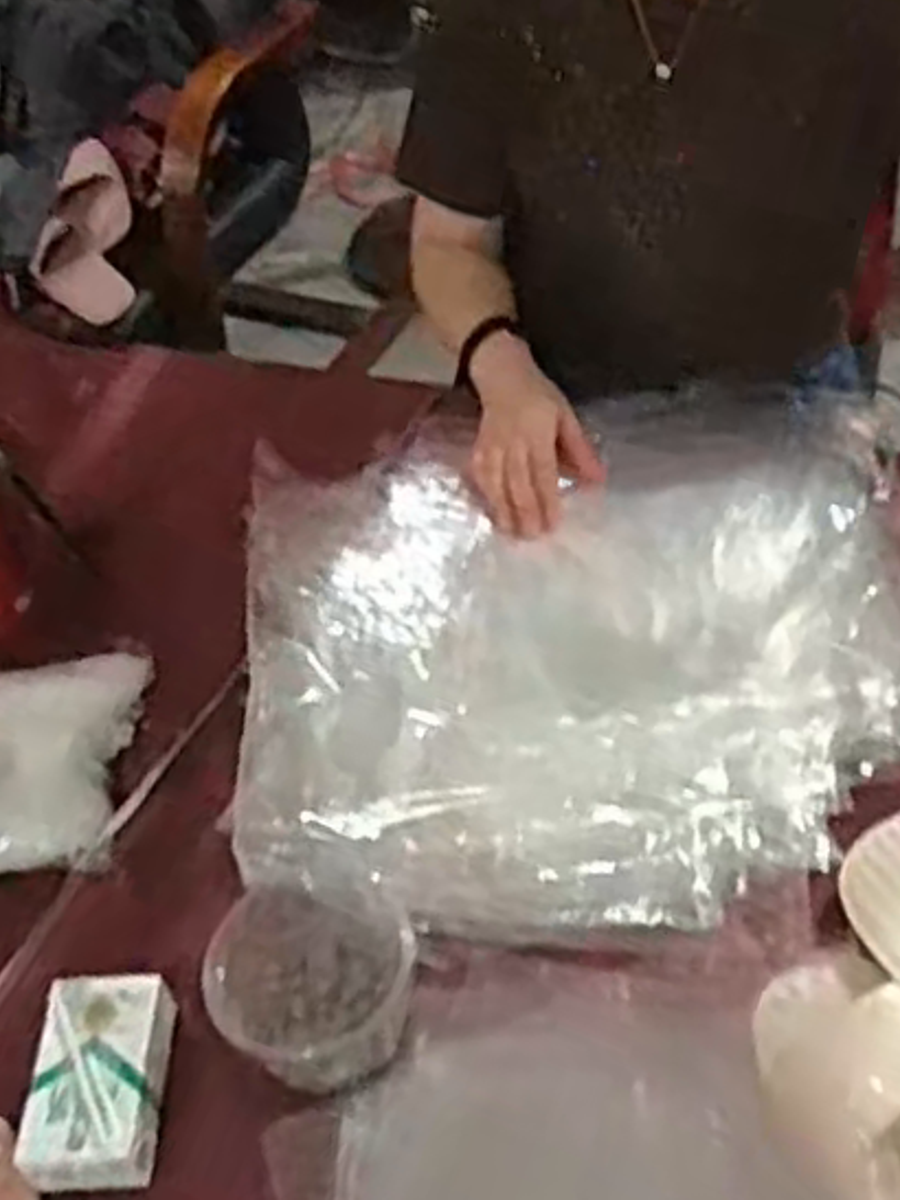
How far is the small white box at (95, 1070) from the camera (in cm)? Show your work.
Opposite edges: (110, 975), (79, 1192)
Physical size ≈ 12.4 cm
Apparent size = √((110 - 79)² + (1192 - 975)²) = 219 px
Focal length ≈ 1380 px
Distance from the camera = focal length · physical size / apparent size = 1380 · 12.4 / 219 = 78.1 cm
